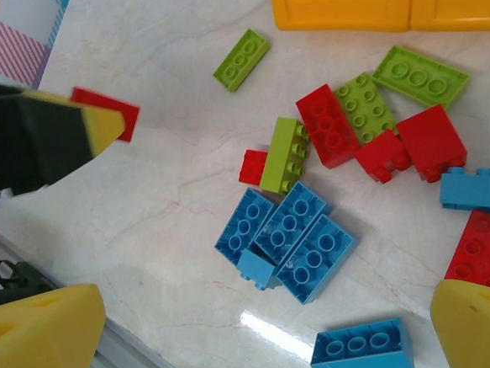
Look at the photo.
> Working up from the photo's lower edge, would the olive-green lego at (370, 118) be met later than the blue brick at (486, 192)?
yes
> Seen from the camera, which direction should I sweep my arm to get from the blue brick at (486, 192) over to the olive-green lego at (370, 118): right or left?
left
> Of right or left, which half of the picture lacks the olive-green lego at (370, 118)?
left
